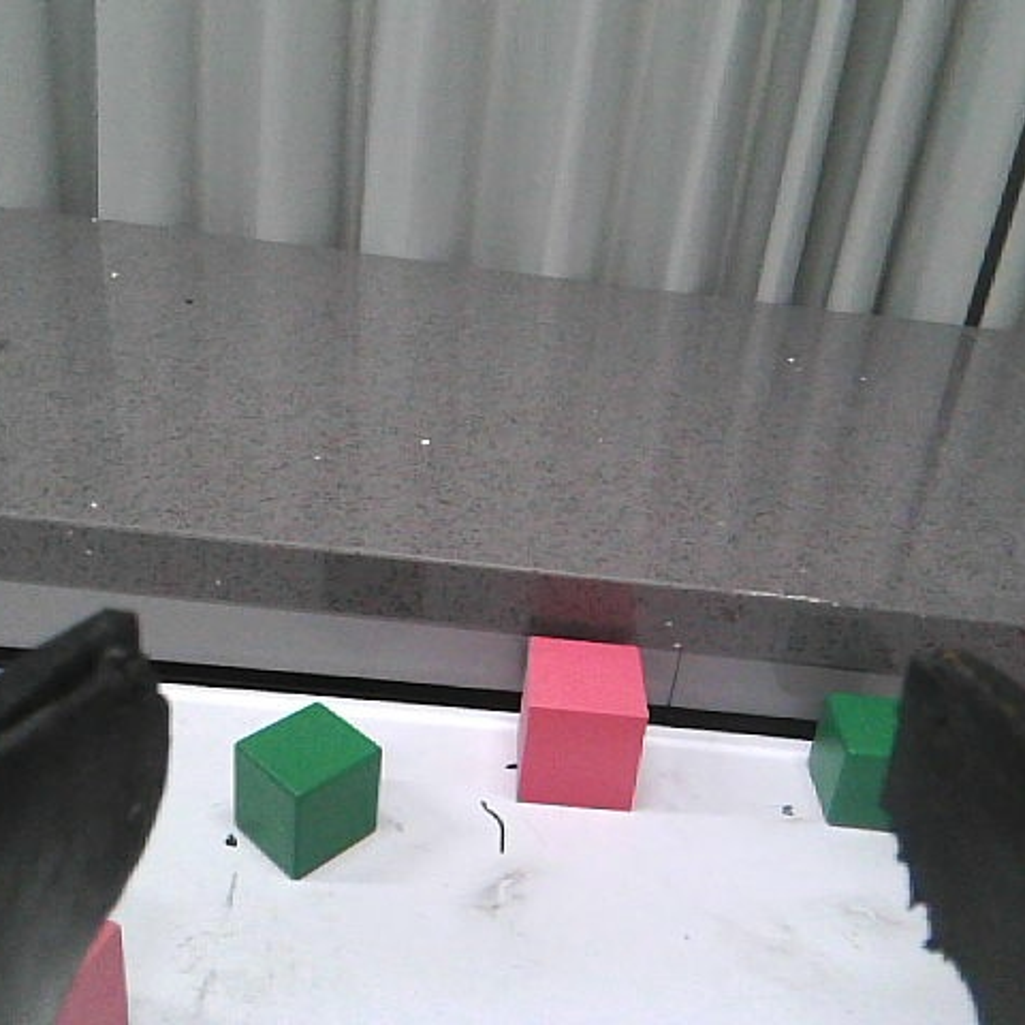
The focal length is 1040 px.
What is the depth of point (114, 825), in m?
0.089
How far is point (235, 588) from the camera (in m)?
0.561
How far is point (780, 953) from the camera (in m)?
0.465
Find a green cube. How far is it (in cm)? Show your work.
Position in the image: (306, 774)
Edges: (239, 828), (375, 743)
Size in the image = √((375 - 239)² + (828 - 743)²) = 160 px
Physical size ≈ 7.4 cm
Depth = focal length · physical size / size in the image = 1040 · 7.4 / 160 = 48.1 cm
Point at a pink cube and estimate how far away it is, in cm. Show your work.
Position in the image: (581, 727)
Edges: (574, 806), (590, 644)
Size in the image = √((590 - 574)² + (806 - 644)²) = 163 px
Physical size ≈ 8.1 cm
Depth = focal length · physical size / size in the image = 1040 · 8.1 / 163 = 51.7 cm
